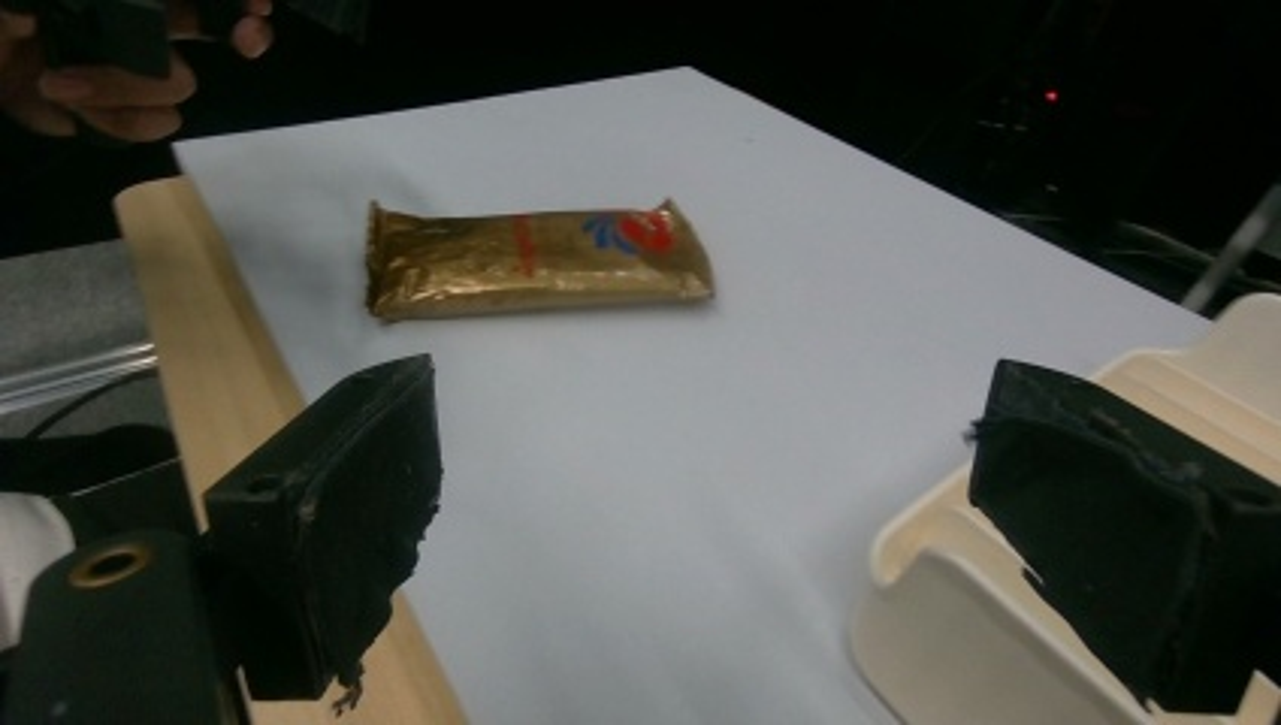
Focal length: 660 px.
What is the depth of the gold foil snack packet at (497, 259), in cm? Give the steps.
Physical span ≈ 19.1 cm
Opposite edges: (366, 261), (704, 258)
Apparent span = √((704 − 366)² + (261 − 258)²) = 338 px
Depth = focal length × physical span / apparent span = 660 × 19.1 / 338 = 37.3 cm
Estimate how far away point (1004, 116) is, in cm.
168.2
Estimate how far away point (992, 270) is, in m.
0.450
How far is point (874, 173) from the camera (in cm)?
55.7
